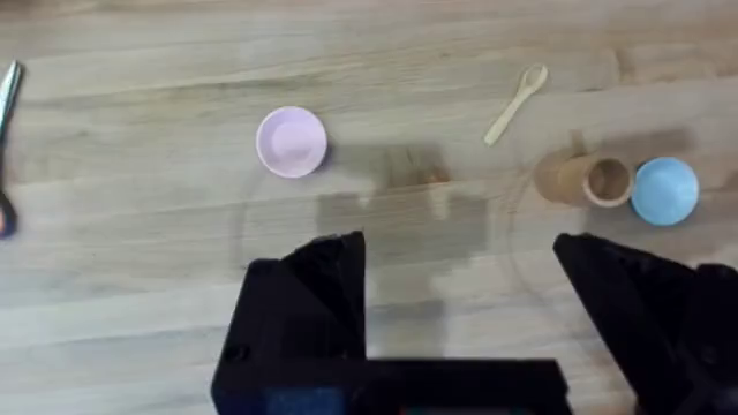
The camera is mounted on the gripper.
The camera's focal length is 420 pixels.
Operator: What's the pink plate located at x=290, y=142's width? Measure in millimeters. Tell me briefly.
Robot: The pink plate located at x=290, y=142 is roughly 80 millimeters across.
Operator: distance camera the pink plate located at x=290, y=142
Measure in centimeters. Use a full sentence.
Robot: The range from the camera to the pink plate located at x=290, y=142 is 47.5 centimeters.
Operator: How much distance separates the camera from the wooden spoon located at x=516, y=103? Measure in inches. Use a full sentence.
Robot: In this image, the depth of the wooden spoon located at x=516, y=103 is roughly 19.2 inches.
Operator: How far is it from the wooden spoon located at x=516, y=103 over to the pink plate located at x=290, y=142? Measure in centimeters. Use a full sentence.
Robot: The Euclidean distance from the wooden spoon located at x=516, y=103 to the pink plate located at x=290, y=142 measures 26.4 centimeters.
